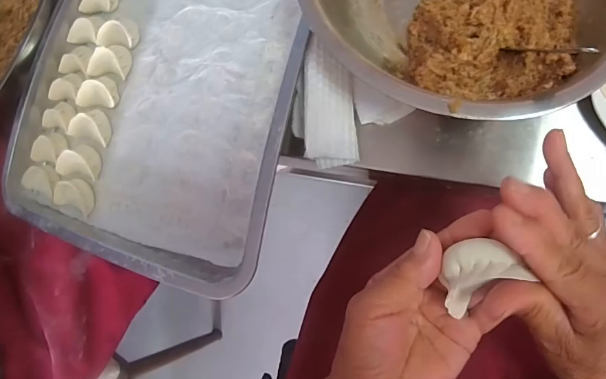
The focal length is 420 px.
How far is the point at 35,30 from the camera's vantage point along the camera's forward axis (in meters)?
0.41

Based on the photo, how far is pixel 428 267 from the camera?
0.22 metres

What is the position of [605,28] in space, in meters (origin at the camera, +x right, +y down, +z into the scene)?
(0.237, -0.129, 0.256)

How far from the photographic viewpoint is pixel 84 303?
0.47 meters

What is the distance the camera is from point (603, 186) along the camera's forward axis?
0.34 metres

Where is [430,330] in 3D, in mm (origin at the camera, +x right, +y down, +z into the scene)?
(76, 90, 246)

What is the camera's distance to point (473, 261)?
0.677 feet

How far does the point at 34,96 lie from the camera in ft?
1.43

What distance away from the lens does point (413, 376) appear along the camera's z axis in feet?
0.75

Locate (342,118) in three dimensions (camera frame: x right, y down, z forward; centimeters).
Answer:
(3.2, -5.8, 34.2)

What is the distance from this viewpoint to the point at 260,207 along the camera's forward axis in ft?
1.05

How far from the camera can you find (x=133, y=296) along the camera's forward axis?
23.45 inches
